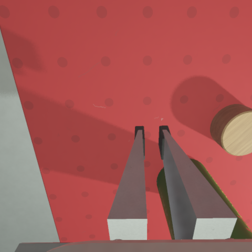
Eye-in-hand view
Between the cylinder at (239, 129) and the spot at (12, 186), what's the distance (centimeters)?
~150.6 cm
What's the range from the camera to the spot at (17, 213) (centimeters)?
~139.6 cm
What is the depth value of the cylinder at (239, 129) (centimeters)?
~17.2 cm
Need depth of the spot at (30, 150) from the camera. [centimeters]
~119.2 cm
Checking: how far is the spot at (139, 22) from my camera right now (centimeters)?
~15.8 cm
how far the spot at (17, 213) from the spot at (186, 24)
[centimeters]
~169.2 cm
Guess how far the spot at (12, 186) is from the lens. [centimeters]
~129.7 cm
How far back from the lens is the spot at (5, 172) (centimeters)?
~125.0 cm
